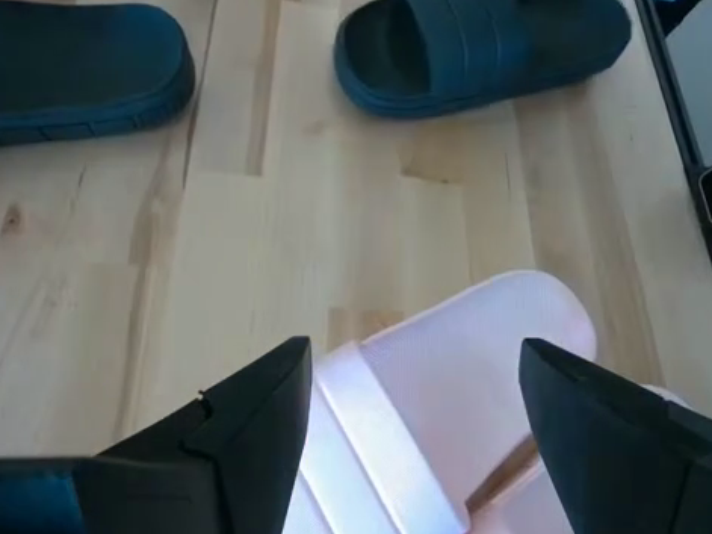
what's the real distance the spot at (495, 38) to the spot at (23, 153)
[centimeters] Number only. 28.8
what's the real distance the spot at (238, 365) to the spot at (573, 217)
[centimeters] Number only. 24.0
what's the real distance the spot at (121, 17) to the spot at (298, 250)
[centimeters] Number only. 17.0
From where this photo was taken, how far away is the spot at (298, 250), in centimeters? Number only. 28.6
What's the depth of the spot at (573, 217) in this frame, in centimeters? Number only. 33.1
